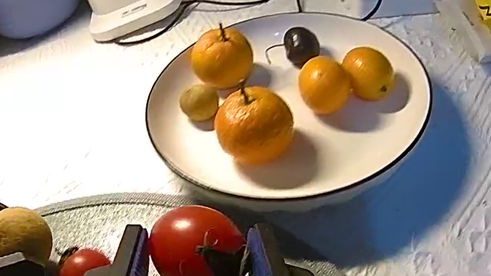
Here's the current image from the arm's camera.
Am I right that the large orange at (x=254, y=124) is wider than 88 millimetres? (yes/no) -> no
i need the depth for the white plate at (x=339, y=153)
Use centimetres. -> Close to 21.6 centimetres.
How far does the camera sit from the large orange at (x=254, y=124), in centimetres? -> Somewhere near 20.5 centimetres.
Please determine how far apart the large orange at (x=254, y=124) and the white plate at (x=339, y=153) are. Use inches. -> About 2.2 inches, straight-line.
